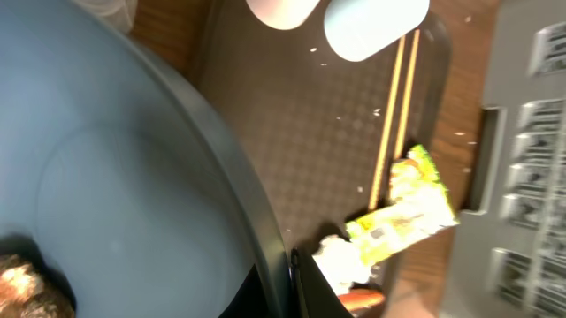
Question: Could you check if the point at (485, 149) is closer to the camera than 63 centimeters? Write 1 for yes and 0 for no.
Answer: 1

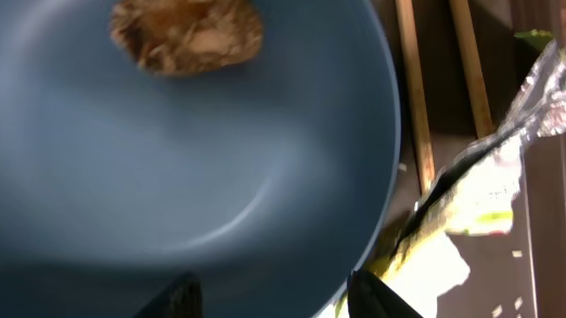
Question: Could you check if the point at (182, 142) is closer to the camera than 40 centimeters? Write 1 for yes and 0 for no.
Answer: 1

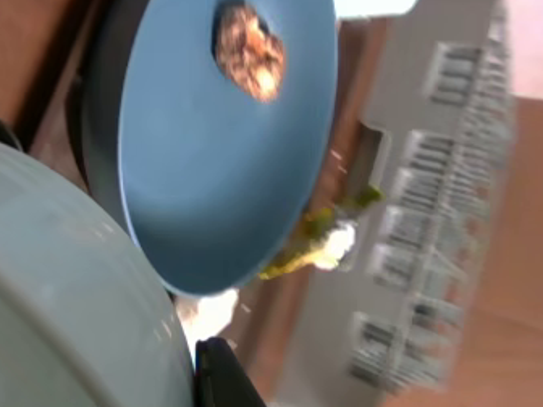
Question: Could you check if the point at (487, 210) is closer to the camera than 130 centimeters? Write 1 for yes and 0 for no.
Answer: 1

